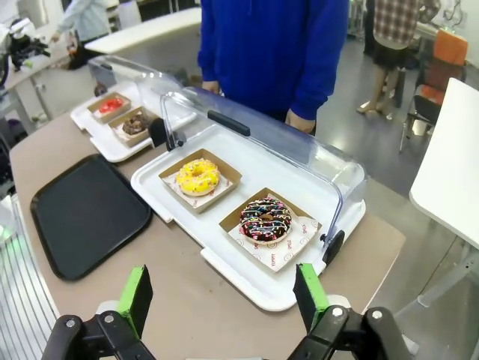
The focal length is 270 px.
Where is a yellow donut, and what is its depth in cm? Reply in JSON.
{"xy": [198, 176], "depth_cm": 57.1}
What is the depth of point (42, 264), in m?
0.468
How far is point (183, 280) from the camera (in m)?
0.452
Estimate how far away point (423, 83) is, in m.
1.973
